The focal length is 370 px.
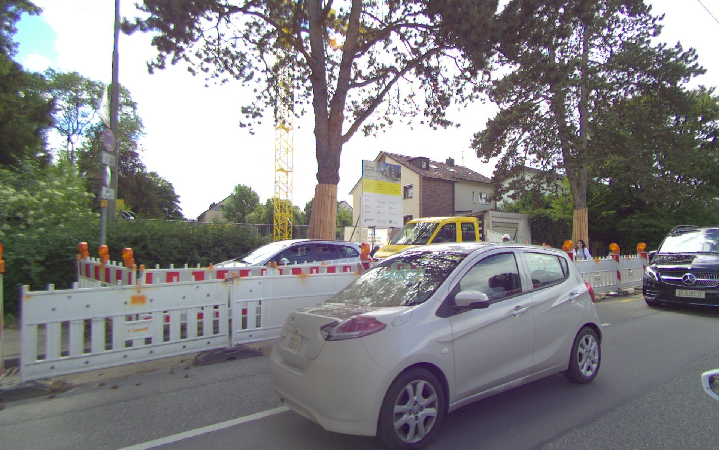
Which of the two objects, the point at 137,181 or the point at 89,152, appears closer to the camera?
the point at 89,152

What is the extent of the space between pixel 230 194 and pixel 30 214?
62060 mm

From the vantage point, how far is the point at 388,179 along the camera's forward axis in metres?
15.3

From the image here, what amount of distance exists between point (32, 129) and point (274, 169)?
24.8 m

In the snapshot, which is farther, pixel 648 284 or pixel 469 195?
pixel 469 195

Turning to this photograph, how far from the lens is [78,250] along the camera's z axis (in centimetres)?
761

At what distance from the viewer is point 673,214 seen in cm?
2617

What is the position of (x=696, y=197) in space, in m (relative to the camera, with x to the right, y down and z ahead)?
(25.36, -2.19, 27.95)

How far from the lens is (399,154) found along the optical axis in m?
39.4

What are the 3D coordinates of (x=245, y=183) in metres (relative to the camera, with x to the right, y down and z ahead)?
(-21.77, -7.80, 68.72)

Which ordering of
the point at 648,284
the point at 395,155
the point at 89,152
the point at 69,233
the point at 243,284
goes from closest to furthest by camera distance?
the point at 243,284
the point at 69,233
the point at 648,284
the point at 395,155
the point at 89,152

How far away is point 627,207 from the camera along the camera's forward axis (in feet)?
103

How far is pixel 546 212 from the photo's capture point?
82.6 ft

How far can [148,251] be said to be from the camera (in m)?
8.79

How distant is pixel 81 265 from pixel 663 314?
11167mm

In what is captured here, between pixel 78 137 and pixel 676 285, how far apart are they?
2965 inches

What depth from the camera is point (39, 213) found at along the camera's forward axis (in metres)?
8.73

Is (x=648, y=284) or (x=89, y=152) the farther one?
(x=89, y=152)

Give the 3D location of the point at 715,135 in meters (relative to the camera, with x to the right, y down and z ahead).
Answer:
(25.29, -6.35, 26.43)

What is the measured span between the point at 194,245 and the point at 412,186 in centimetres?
2662

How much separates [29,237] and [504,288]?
9.05 meters

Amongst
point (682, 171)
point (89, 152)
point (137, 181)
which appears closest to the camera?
point (682, 171)

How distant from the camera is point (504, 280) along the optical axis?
12.5ft
